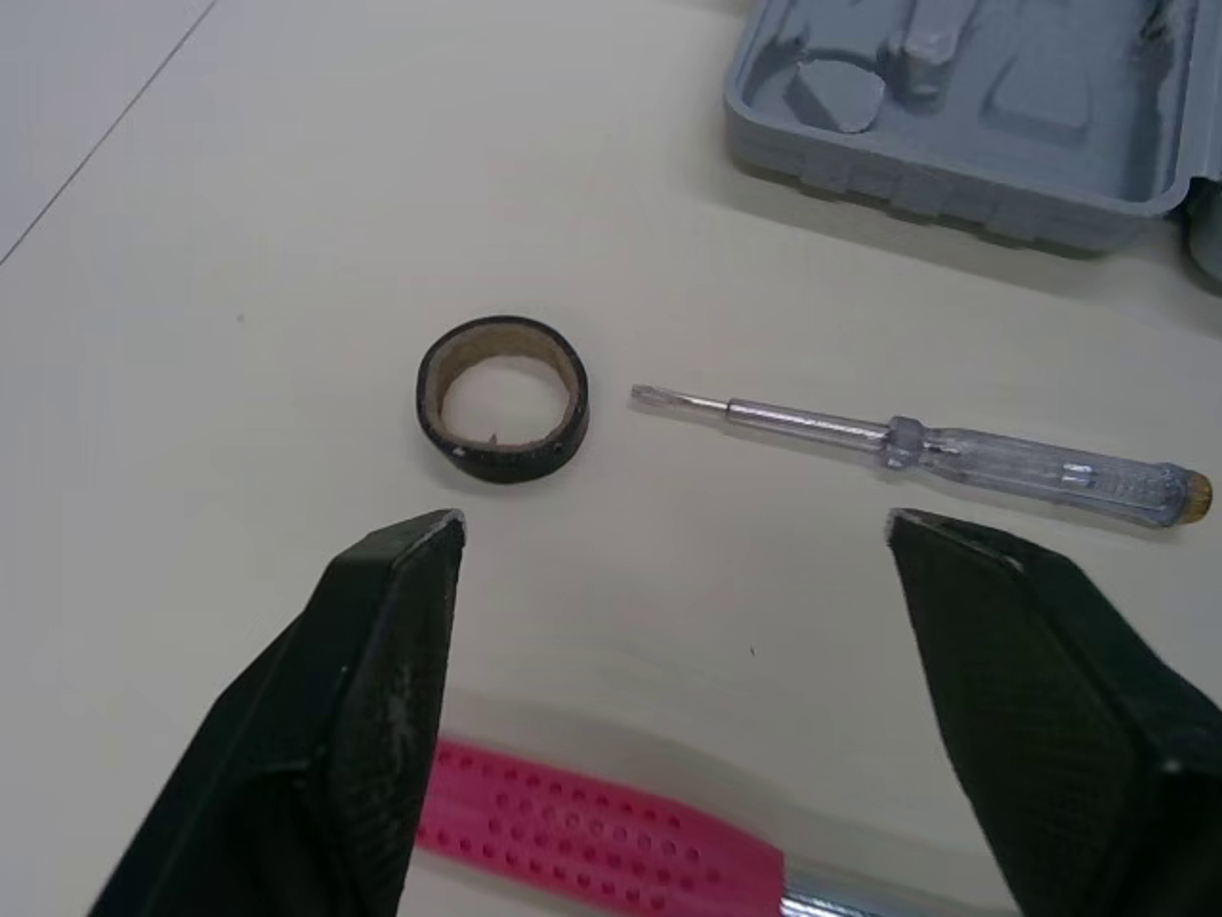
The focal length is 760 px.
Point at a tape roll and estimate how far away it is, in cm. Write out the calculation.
Location: (505, 453)
Edges: (417, 400), (589, 400)
Span in pixels = 589 - 417 = 172 px
Physical span ≈ 4.2 cm
Depth = focal length × physical span / span in pixels = 760 × 4.2 / 172 = 18.6 cm
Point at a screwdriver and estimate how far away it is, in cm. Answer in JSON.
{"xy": [919, 442], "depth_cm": 18.3}
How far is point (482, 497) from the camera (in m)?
0.19
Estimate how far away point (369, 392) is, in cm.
19.9
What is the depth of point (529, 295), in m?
0.21
